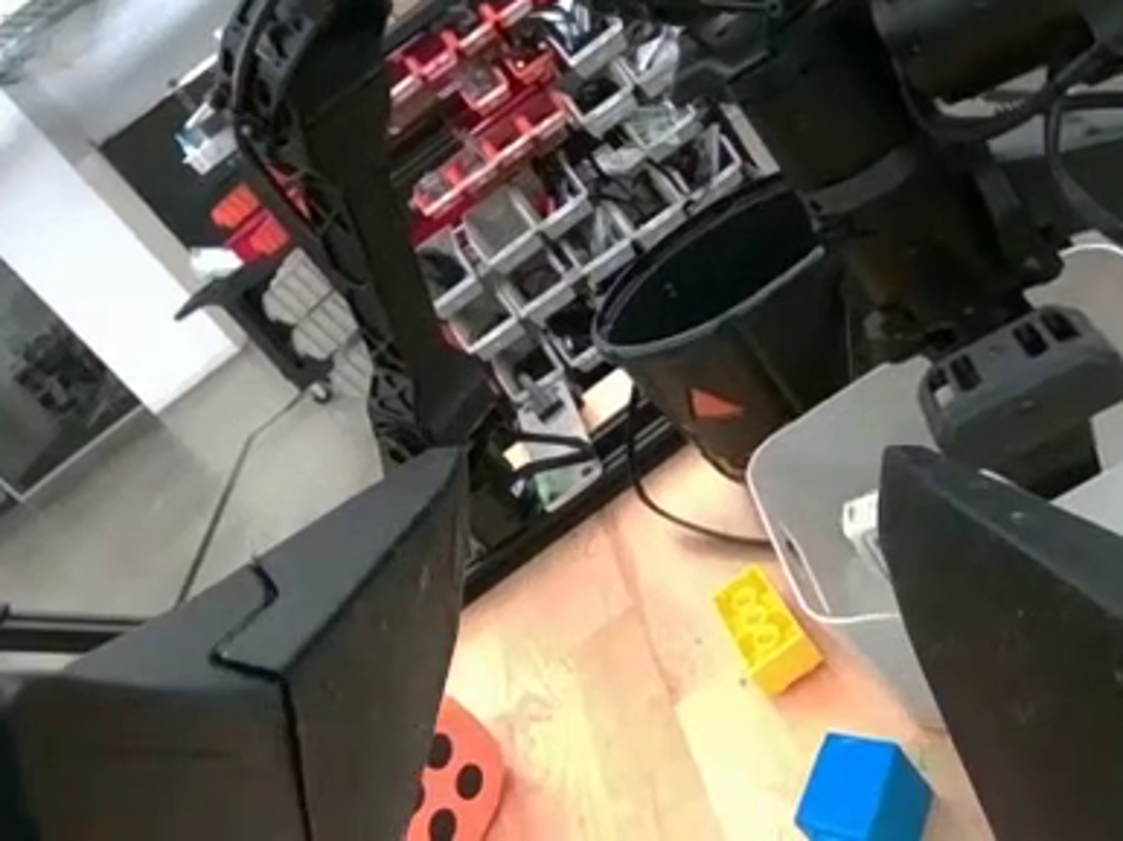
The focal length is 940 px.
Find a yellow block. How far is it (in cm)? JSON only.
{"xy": [781, 653], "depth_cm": 43.1}
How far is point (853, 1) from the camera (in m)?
0.282
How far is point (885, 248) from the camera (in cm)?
31.8
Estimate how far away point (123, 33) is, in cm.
464.7
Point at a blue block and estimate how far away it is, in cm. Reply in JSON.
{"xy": [862, 795], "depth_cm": 33.7}
